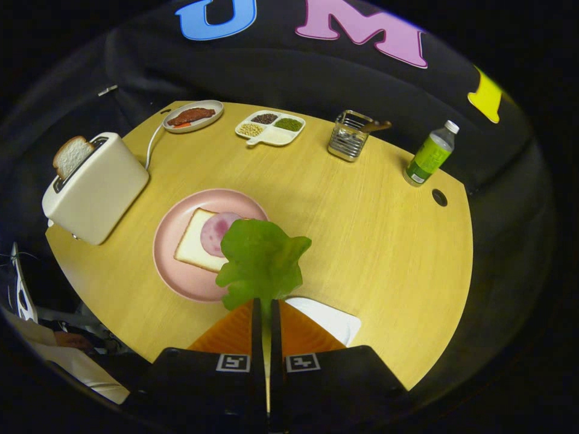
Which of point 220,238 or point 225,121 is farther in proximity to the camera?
point 225,121

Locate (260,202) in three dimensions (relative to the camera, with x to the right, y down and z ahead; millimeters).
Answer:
(-54, -32, 366)

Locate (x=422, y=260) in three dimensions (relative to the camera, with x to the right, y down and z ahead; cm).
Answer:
(26.4, 9.3, 31.6)

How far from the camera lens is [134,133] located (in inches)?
19.97

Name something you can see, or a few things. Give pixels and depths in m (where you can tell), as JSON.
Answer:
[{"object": "round-edged pale wooden table", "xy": [372, 241], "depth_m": 0.332}, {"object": "ruffled green lettuce leaf", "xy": [260, 262]}, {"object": "cream toaster", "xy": [98, 187]}, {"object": "pink round plate", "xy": [172, 232], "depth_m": 0.308}]

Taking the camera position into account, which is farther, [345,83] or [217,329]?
[345,83]

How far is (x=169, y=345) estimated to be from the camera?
0.217 m

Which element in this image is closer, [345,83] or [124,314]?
[124,314]

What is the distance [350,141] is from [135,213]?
20.13 inches

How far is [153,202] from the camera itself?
358 mm

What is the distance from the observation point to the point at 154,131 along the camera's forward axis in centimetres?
50.0

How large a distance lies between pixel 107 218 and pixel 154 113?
0.867 meters

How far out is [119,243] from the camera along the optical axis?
0.302 m

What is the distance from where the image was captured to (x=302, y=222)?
0.345 meters

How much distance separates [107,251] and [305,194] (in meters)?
0.456

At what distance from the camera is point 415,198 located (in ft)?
1.303

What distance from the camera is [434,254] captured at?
325 millimetres

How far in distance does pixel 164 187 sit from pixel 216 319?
1.114 ft
